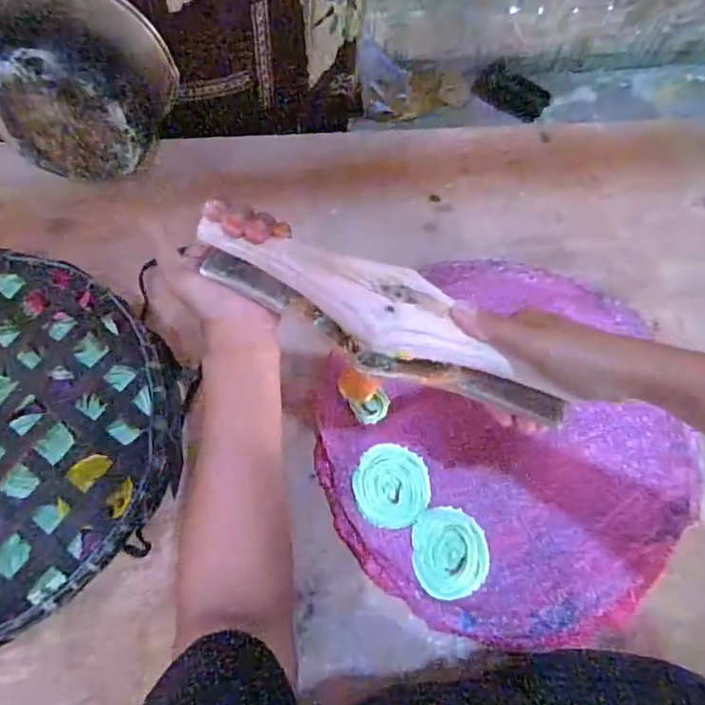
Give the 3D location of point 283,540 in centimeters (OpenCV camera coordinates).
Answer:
(-5.4, 14.5, 41.8)

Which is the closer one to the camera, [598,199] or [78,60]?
[78,60]

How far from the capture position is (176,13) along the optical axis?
55.0 cm

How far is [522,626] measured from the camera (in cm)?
48.2

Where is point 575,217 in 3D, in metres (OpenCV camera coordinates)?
(0.270, -0.163, 0.659)

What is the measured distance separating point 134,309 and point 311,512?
275 mm

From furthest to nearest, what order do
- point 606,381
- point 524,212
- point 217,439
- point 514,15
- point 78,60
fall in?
point 514,15, point 524,212, point 78,60, point 217,439, point 606,381

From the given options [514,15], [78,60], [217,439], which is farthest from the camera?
[514,15]

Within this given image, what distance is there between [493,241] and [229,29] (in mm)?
379

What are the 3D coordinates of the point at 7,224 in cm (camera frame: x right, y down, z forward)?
(-38.0, -14.0, 58.2)

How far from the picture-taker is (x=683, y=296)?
674 millimetres

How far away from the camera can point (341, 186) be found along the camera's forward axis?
64.5 cm

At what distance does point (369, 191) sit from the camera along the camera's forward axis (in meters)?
0.65

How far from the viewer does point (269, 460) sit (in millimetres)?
424

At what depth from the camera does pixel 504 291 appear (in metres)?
0.61

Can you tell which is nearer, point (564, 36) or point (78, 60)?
point (78, 60)

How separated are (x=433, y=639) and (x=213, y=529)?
22.5 centimetres

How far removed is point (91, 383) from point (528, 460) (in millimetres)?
435

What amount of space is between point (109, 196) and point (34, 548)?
37.5 cm

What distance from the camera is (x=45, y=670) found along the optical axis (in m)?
0.43

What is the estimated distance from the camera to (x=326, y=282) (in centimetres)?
36.9

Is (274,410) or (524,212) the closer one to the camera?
(274,410)

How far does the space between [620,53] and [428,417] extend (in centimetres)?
69.9
